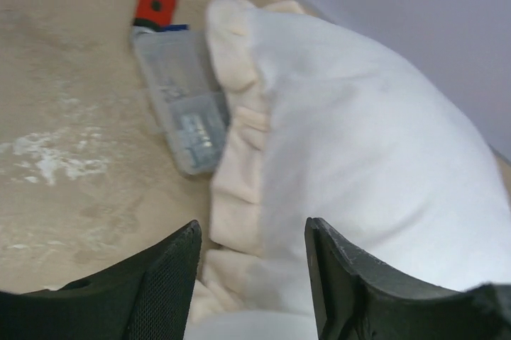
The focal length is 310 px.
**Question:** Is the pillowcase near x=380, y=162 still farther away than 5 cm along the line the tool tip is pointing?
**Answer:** Yes

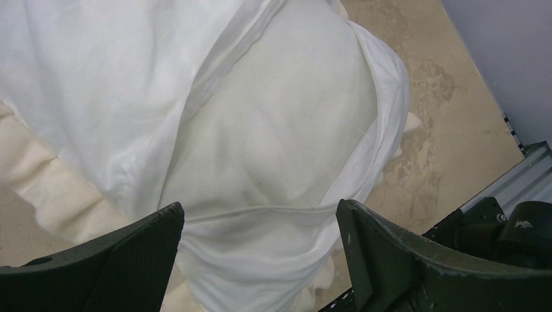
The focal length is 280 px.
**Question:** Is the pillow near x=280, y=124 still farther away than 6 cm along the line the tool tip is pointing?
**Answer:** Yes

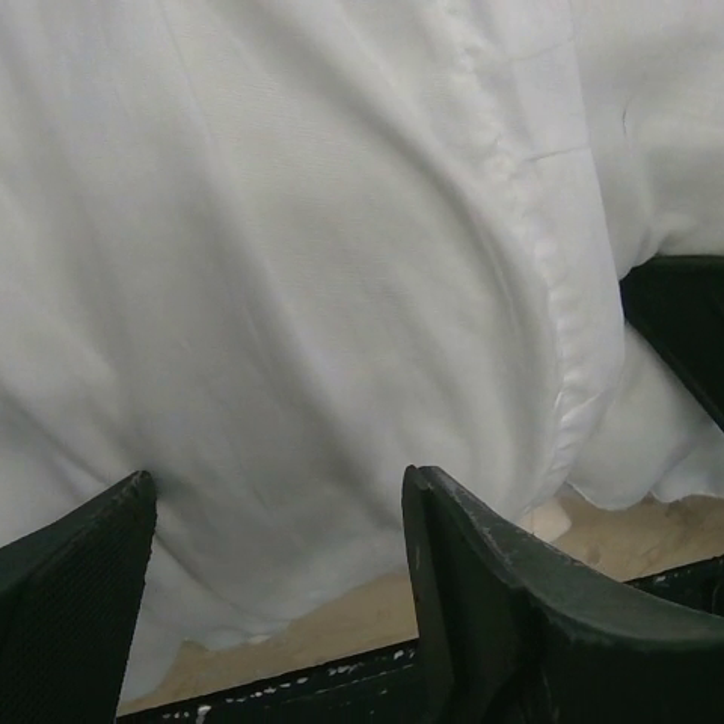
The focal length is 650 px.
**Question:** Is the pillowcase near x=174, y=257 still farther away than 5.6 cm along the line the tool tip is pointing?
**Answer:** No

